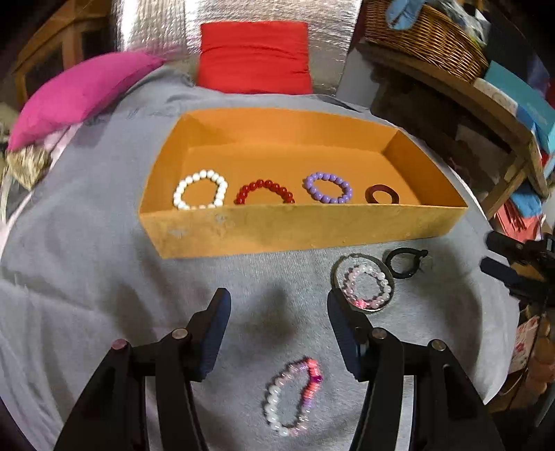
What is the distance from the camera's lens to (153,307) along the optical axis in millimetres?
153

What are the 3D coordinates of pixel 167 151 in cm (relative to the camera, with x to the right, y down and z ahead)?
(-11.8, -9.3, 19.4)

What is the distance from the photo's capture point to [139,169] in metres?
0.254

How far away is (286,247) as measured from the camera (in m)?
0.192

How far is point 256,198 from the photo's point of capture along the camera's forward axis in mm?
226

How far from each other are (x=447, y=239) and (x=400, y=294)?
15.4cm

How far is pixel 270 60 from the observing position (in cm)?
53.9

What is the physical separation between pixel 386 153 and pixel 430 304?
28.8cm

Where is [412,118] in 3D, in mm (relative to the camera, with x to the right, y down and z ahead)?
(617, -544, 710)

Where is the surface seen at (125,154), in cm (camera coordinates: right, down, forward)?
(-26.0, -14.2, 27.5)

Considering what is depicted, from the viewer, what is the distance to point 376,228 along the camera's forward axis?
0.190 m

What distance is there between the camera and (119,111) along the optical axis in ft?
1.047

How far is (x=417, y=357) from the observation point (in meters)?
0.061

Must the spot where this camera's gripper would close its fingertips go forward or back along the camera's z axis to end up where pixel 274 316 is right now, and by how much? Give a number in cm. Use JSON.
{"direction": "forward", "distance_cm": 3.1}

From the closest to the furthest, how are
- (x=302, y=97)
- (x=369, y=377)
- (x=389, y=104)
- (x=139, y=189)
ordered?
(x=369, y=377) < (x=139, y=189) < (x=302, y=97) < (x=389, y=104)

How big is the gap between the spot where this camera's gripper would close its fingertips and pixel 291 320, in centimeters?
4.5

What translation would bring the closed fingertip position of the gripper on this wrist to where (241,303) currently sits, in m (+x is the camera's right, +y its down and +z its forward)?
(-0.028, 0.018, 0.035)

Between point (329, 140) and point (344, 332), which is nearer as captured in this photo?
point (344, 332)

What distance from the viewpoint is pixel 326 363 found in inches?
5.56

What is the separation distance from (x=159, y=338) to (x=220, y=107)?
46.0cm

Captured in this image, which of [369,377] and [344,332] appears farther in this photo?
[344,332]

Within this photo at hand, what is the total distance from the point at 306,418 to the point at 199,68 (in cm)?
86.8

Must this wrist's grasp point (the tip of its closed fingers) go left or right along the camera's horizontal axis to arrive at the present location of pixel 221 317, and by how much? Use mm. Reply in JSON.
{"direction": "left", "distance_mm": 27}

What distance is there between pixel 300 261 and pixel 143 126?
1.331 feet

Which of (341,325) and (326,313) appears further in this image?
(326,313)

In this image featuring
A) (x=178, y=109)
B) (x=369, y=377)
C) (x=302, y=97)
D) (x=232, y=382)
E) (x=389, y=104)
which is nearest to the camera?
(x=369, y=377)

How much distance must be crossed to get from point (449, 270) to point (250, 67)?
756 mm
